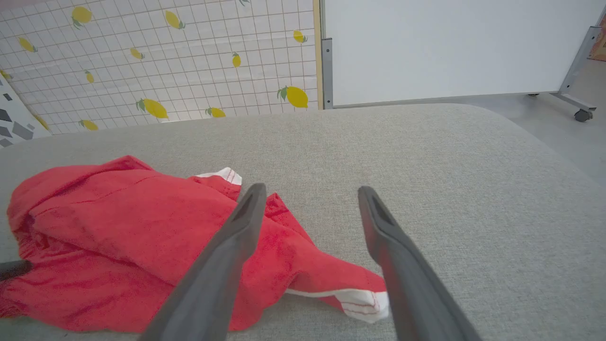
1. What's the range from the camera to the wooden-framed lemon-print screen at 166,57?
About 83.9 centimeters.
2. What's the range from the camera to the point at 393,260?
About 7.2 centimeters.
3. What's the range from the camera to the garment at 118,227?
About 18.5 centimeters.
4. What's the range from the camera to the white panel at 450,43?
About 94.0 centimeters.
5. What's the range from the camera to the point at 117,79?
About 89.1 centimeters.
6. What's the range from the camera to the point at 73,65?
About 85.3 centimeters.
